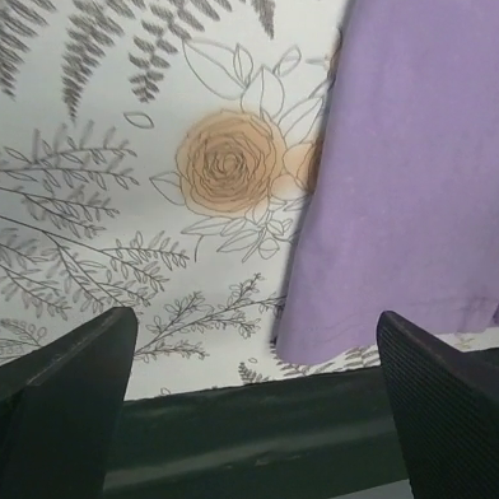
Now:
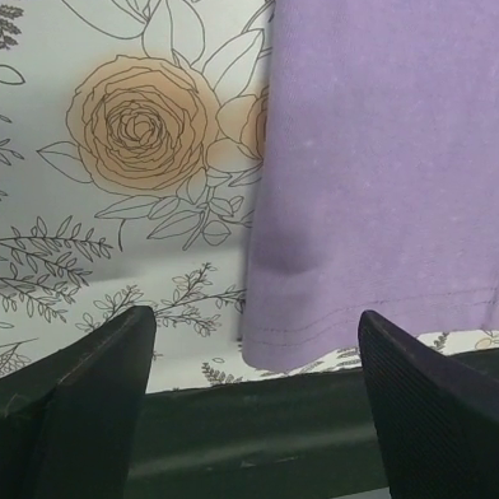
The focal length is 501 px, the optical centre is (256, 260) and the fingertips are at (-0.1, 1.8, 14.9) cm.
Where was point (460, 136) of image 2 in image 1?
[449, 178]
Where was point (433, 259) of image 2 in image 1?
[425, 272]
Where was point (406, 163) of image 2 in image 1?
[411, 196]
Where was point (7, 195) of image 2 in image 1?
[119, 213]
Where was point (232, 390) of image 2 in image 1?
[257, 389]
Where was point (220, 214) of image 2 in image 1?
[274, 233]
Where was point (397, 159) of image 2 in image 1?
[406, 193]
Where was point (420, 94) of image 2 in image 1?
[425, 145]
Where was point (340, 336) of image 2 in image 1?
[353, 337]
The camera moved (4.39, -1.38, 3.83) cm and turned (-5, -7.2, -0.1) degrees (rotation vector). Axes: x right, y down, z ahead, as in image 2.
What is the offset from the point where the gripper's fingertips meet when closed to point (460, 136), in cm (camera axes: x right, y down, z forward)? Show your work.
Match in image 1: (449, 178)
Lens distortion: small
With the camera's turn undone = (449, 178) rotated by (5, 7.2, 0.1) degrees = (530, 126)
Parallax in x = 530 - 460 = 70 px
Pixels from centre = 530 - 256 = 274 px
Depth = (focal length · move right - pixels from centre · move ahead) / parallax = (501 · 4.39 - 274 · 3.83) / 70 = (2199.39 - 1049.42) / 70 = 1149.97 / 70 = 16.4 cm
Right of the camera = (x - centre x) · depth / focal length = (460 - 256) · 16.4 / 501 = 6.7 cm
Down from the camera = (y - centre y) · depth / focal length = (136 - 260) · 16.4 / 501 = -4.1 cm
From the fingertips = (right, down, depth) - fingertips = (6.7, -4.1, 16.4) - (-0.1, 1.8, 14.9) = (6.8, -5.9, 1.5) cm
Between the fingers? no
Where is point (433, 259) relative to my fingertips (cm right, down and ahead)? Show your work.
Match in image 1: (425, 272)
Lens distortion: small
With the camera's turn undone = (425, 272) rotated by (5, 7.2, 0.1) degrees = (499, 228)
Parallax in x = 499 - 433 = 66 px
Pixels from centre = 499 - 256 = 243 px
Depth = (focal length · move right - pixels from centre · move ahead) / parallax = (501 · 4.39 - 243 · 3.83) / 66 = (2199.39 - 930.69) / 66 = 1268.7 / 66 = 19.2 cm
Right of the camera = (x - centre x) · depth / focal length = (433 - 256) · 19.2 / 501 = 6.8 cm
Down from the camera = (y - centre y) · depth / focal length = (259 - 260) · 19.2 / 501 = 0.0 cm
From the fingertips = (right, down, depth) - fingertips = (6.8, 0.0, 19.2) - (-0.1, 1.8, 14.9) = (6.9, -1.8, 4.3) cm
Between the fingers? no
